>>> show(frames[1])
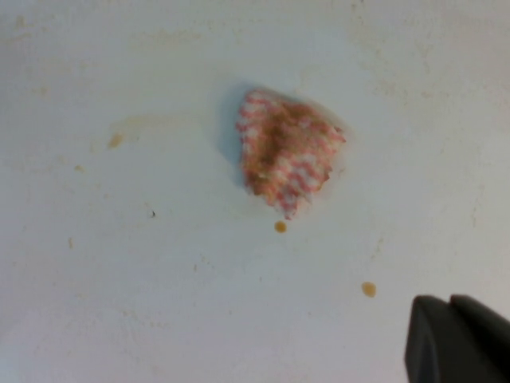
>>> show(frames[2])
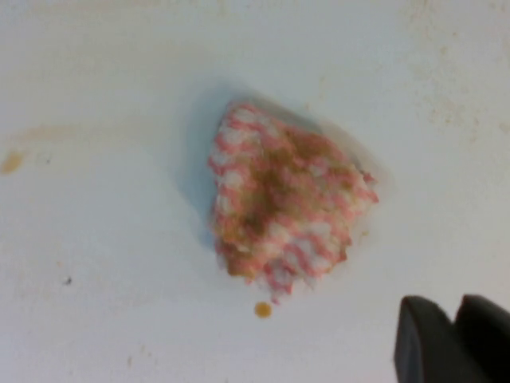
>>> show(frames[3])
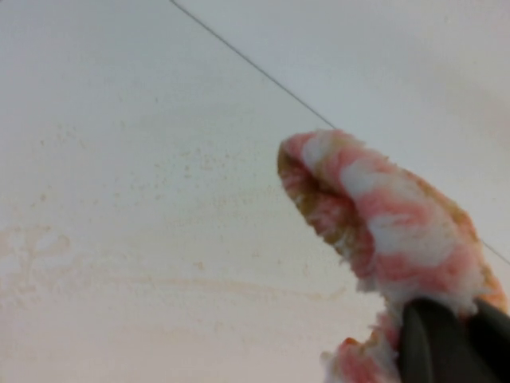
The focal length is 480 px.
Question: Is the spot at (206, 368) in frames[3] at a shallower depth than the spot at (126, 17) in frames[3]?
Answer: yes

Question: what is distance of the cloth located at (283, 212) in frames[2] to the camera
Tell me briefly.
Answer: About 0.293 metres from the camera.

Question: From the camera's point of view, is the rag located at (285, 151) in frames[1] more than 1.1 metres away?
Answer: no

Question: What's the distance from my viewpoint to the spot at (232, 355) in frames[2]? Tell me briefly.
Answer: Close to 0.319 metres.

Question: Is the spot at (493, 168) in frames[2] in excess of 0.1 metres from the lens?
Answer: yes

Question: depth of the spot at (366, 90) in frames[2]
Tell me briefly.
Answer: Around 0.323 metres.

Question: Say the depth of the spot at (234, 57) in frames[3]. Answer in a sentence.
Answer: It's 0.471 metres away.

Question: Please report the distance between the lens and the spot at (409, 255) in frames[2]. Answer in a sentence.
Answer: The camera is 0.326 metres from the spot at (409, 255) in frames[2].

